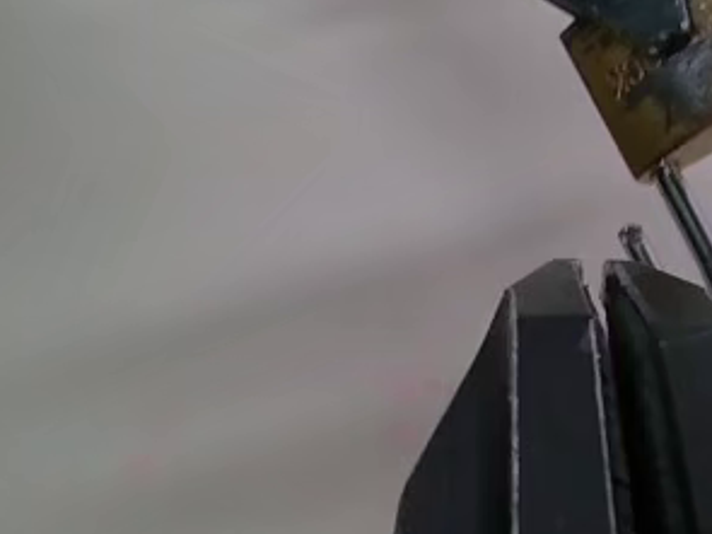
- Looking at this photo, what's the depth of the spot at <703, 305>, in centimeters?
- about 7.6 cm
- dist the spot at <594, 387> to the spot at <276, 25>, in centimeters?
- about 20.5 cm
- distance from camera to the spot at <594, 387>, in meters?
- about 0.070 m
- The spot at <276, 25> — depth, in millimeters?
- about 257 mm
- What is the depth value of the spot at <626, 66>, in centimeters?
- about 12.1 cm
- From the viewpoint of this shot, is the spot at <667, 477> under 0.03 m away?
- no
